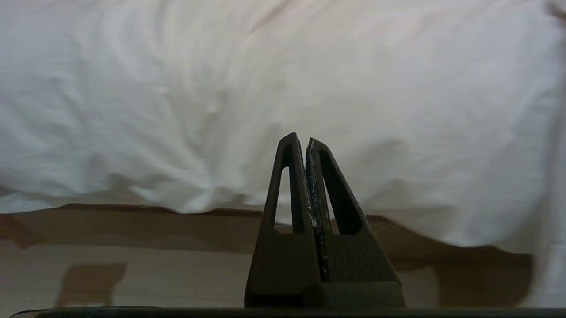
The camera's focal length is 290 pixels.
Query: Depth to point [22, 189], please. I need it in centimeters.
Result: 41.4 cm
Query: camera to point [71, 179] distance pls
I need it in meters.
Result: 0.407 m
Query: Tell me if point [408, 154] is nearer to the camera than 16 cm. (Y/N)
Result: N
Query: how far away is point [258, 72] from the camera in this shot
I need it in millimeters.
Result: 359 mm
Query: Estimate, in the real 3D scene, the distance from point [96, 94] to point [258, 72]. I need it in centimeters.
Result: 20.6 cm
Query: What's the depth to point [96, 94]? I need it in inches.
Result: 14.2 in
